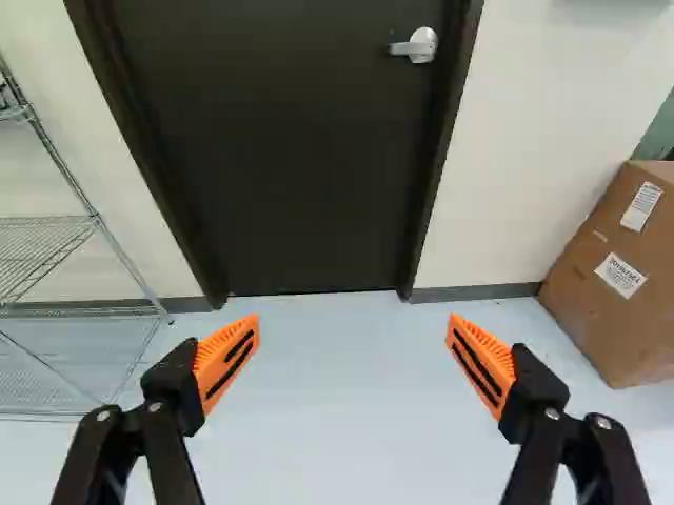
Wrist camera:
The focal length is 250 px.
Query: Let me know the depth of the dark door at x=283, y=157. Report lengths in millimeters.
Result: Close to 903 millimeters.
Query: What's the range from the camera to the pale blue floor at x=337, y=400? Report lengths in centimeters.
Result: Approximately 93.9 centimeters.
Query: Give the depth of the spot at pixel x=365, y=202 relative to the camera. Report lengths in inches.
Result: About 40.6 inches.
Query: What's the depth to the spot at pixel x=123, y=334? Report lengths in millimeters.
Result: The spot at pixel x=123, y=334 sits about 1160 millimeters away.
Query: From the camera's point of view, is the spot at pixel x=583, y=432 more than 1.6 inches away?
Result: Yep
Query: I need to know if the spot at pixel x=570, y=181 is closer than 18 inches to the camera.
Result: Nope
